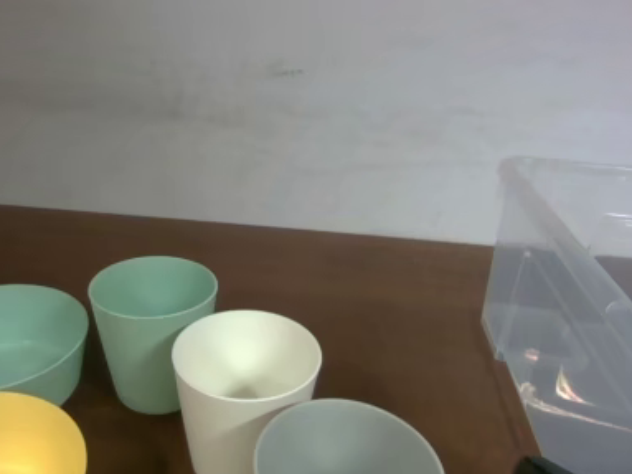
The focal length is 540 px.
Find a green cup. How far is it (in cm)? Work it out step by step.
Pixel: (150, 294)
Edge pixels: (118, 394), (166, 256)
Size in pixels = √((166 − 118)² + (394 − 256)²) = 146 px
Actual size ≈ 9.6 cm
Distance from the camera = focal length × actual size / size in pixels = 540 × 9.6 / 146 = 35.5 cm
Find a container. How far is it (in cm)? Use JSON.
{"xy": [624, 336], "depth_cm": 21.0}
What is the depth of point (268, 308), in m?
0.475
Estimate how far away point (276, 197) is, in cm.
61.0
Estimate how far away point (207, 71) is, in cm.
55.2
